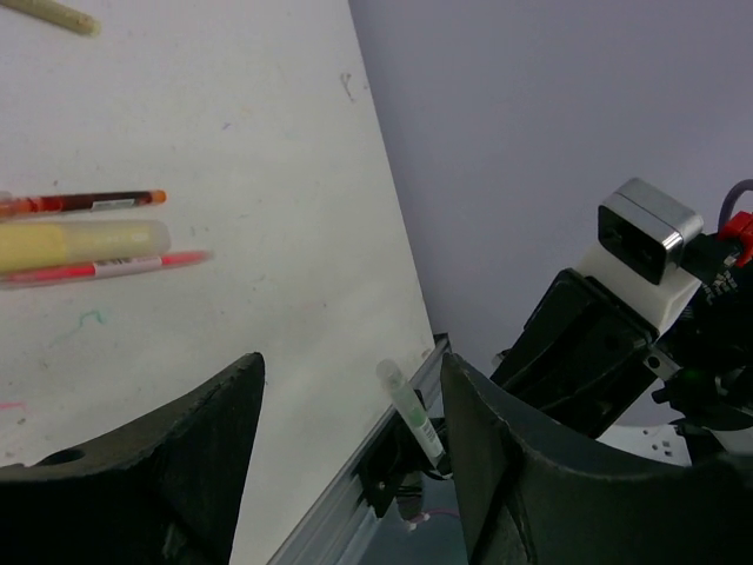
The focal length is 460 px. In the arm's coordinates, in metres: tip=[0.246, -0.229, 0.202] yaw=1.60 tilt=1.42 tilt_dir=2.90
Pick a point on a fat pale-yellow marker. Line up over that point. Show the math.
Fat pale-yellow marker: pixel (77, 20)
Spot straight below the gripper: (27, 408)
Gap right in the picture ≈ -0.044 m, after correcting for the viewing angle (in raw pixels, the point is right of the landing spot)
Gap up in the picture ≈ 0.235 m
Picture right, in the arm's axes = (cos(yaw), sin(yaw)) = (cos(1.60), sin(1.60)) = (-0.029, 1.000)
Picture up, in the arm's axes = (-sin(yaw), cos(yaw)) = (-1.000, -0.029)
Move = gap right · picture right + gap up · picture up = -0.044 · (-0.029, 1.000) + 0.235 · (-1.000, -0.029) = (-0.234, -0.051) m
Goal = tip + move = (0.246, -0.229) + (-0.234, -0.051) = (0.012, -0.280) m
Distance to move = √((-0.234)² + (-0.051)²) = 0.239 m
Already lined up (within 0.02 m)? 0.239 ≥ 0.02, so no
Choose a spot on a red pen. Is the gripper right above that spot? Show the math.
Red pen: pixel (102, 270)
Spot straight below the gripper: (27, 408)
Gap right in the picture ≈ 0.013 m
Gap up in the picture ≈ 0.084 m
Picture right, in the arm's axes = (cos(yaw), sin(yaw)) = (cos(1.60), sin(1.60)) = (-0.029, 1.000)
Picture up, in the arm's axes = (-sin(yaw), cos(yaw)) = (-1.000, -0.029)
Move = gap right · picture right + gap up · picture up = 0.013 · (-0.029, 1.000) + 0.084 · (-1.000, -0.029) = (-0.084, 0.011) m
Goal = tip + move = (0.246, -0.229) + (-0.084, 0.011) = (0.162, -0.218) m
Distance to move = √((-0.084)² + 0.011²) = 0.085 m
Lined up (within 0.02 m)? 0.085 ≥ 0.02, so no
